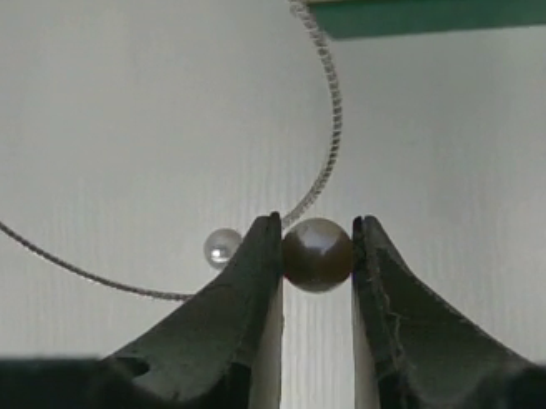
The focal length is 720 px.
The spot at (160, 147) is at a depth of 33.6 cm.
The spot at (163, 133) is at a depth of 33.6 cm.
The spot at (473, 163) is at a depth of 28.9 cm.
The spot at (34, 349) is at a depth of 36.2 cm.
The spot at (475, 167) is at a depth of 28.9 cm.
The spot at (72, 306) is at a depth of 35.5 cm.
